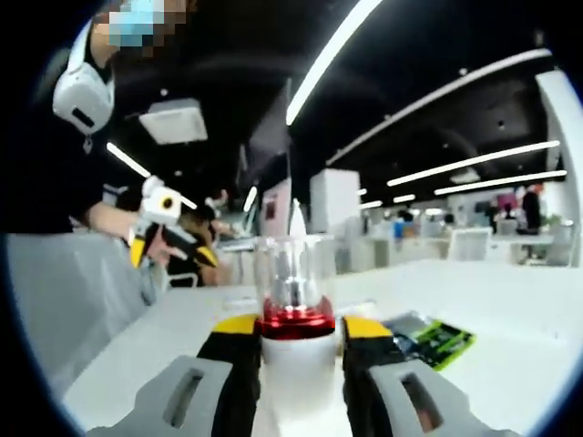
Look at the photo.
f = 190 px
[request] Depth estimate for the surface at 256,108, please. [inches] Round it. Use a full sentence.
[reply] Seen from the camera, the surface at 256,108 lies at a depth of 99 in.
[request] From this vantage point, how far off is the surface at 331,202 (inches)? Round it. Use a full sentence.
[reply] Measured from the camera, the surface at 331,202 is 180 in away.
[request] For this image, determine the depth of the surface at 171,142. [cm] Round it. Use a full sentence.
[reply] Looking through the camera, the surface at 171,142 is about 250 cm away.
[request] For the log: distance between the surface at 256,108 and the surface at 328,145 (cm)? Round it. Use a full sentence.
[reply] The surface at 256,108 and the surface at 328,145 are 195 cm apart.
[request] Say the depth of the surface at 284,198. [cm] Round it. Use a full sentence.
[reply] From the lens, the surface at 284,198 is about 79 cm away.
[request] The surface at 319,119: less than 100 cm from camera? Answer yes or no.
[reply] No.
